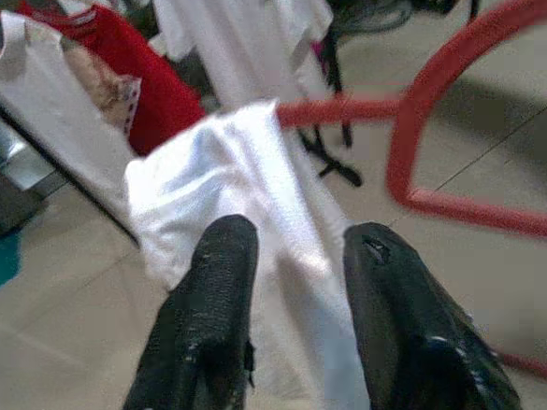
Operator: Who is nearer to the camera, pixel (x=362, y=229) or pixel (x=123, y=135)? Reply in plain English.
Robot: Comparing pixel (x=362, y=229) with pixel (x=123, y=135), the nearer to the camera is pixel (x=362, y=229).
Operator: Can you tell how far pixel (x=288, y=59) is from the camera (cm)? Reply in plain English.
Robot: Looking through the camera, pixel (x=288, y=59) is about 92.6 cm away.
Operator: Note to self: check how much farther pixel (x=525, y=180) is from the camera than pixel (x=405, y=289). Report lengths in cm. Reply in plain English.
Robot: The range offset of pixel (x=525, y=180) beyond pixel (x=405, y=289) is 94.6 cm.
Operator: checking depth order, pixel (x=419, y=132) or pixel (x=275, y=35) nearer the camera? Reply in plain English.
Robot: Looking at pixel (x=419, y=132) and pixel (x=275, y=35), what sits nearer the lens is pixel (x=419, y=132).
Operator: Pixel (x=288, y=59) is how far from pixel (x=362, y=229) (cm)? Reply in plain English.
Robot: As the crow flies, pixel (x=362, y=229) to pixel (x=288, y=59) is 90.6 cm.
Operator: Taking depth into account, what's the distance between pixel (x=275, y=35) and pixel (x=123, y=135) (cm)? Reply in plain English.
Robot: In the real scene, pixel (x=275, y=35) and pixel (x=123, y=135) are separated by 42.3 cm, point to point.
